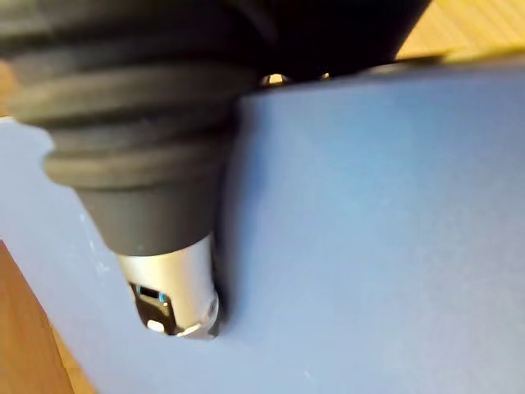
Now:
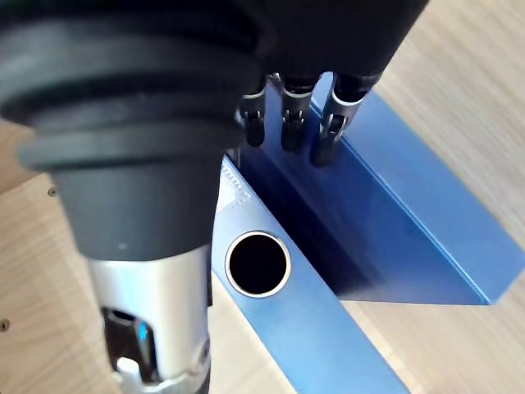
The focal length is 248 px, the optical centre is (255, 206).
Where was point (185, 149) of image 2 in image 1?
on the gripper
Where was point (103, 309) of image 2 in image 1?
on the gripper
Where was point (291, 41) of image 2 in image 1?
on the gripper
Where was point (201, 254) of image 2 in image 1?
on the gripper
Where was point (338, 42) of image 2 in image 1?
on the gripper
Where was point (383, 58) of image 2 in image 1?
on the gripper
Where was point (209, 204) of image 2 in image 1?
on the gripper
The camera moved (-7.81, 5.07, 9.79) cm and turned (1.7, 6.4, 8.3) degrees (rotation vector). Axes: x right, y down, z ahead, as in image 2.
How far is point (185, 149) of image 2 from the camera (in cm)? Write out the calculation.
Match in image 1: it moves with the camera, so can't triangulate
Depth by eye: about 5.2 cm
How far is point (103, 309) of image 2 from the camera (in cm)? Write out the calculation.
Match in image 1: it moves with the camera, so can't triangulate
Depth by eye: about 6.2 cm
